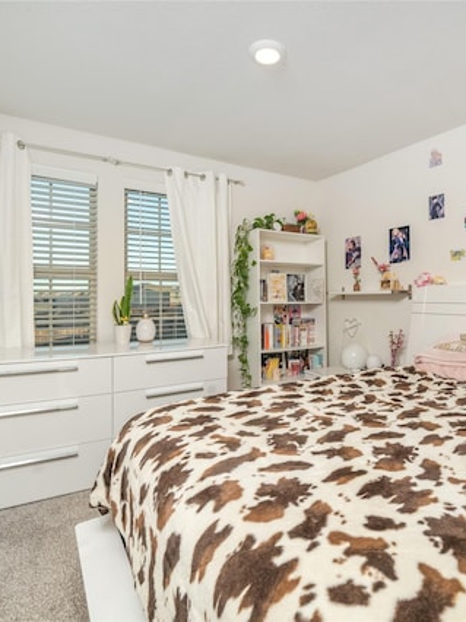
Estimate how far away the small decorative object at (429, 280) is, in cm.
301.0
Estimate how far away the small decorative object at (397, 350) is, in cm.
327.9
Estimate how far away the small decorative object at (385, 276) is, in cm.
334.8
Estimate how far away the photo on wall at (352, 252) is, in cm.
374.2
